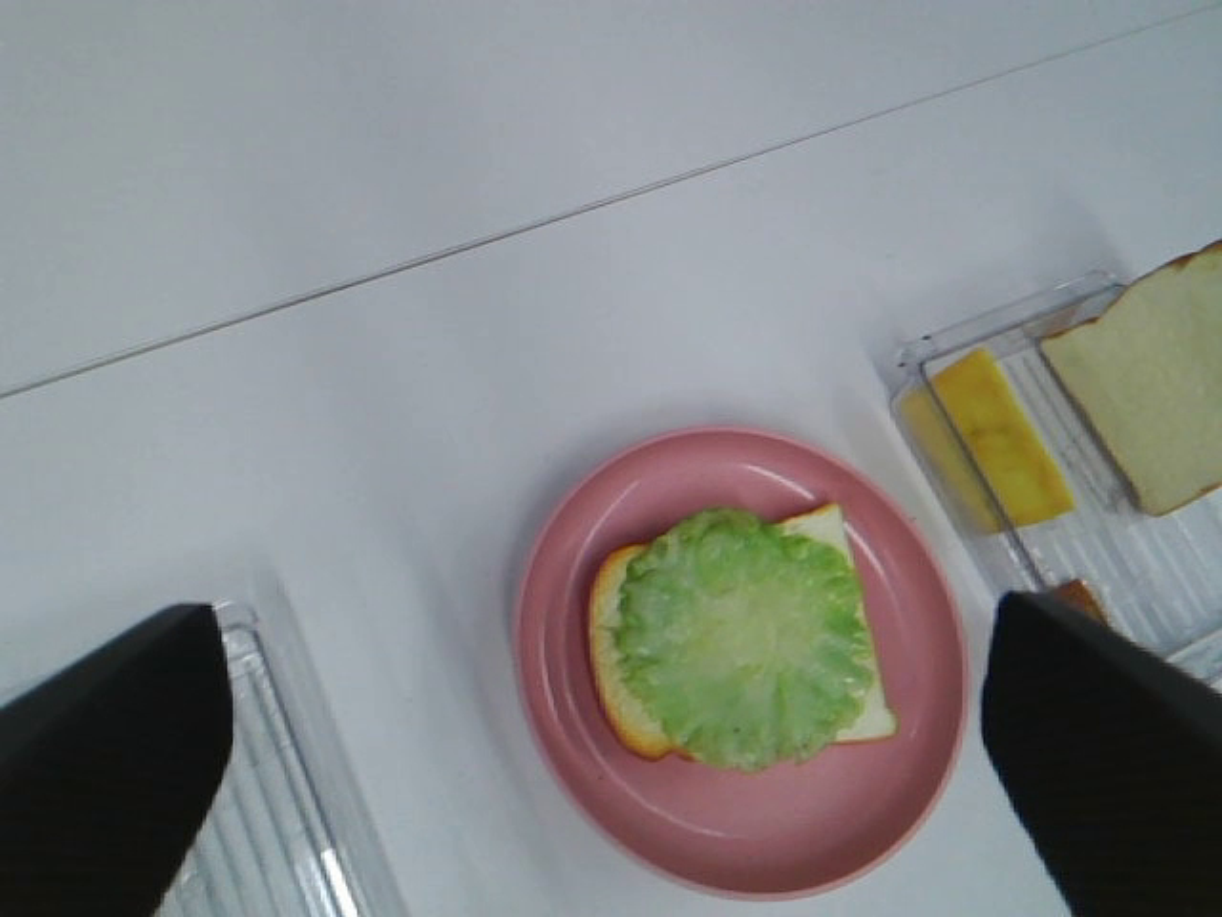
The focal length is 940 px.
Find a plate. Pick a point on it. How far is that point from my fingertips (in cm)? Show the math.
Where the fingertips would meet: pixel (606, 664), depth ≈ 12.1 cm
Plate: pixel (787, 830), depth ≈ 42.3 cm
Forward = object depth - fingertip depth = 42.3 - 12.1 = 30.2 cm
Right of the fingertips ≈ 8.0 cm
Down from the fingertips ≈ 15.2 cm
Straight-line distance = √(forward² + right² + down²) = √(30.2² + 8.0² + 15.2²) = 34.7 cm
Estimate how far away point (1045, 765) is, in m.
0.108
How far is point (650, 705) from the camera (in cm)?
41.2
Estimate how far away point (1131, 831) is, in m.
0.093
